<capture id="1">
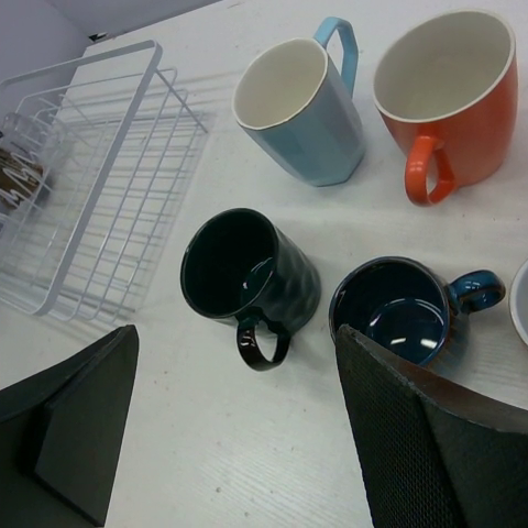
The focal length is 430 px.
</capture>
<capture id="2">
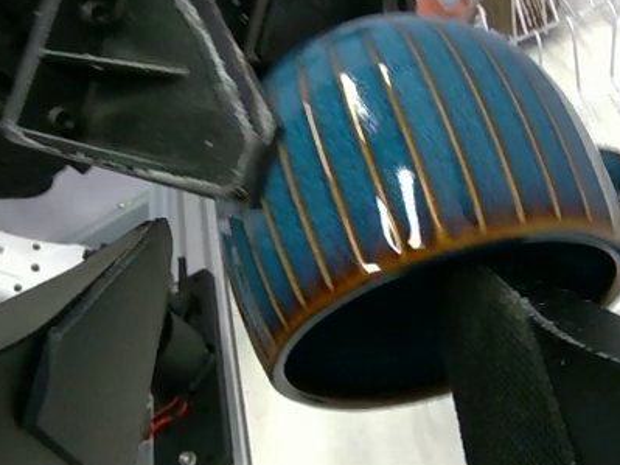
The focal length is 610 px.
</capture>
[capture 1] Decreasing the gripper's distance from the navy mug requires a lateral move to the right.
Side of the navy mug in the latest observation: right.
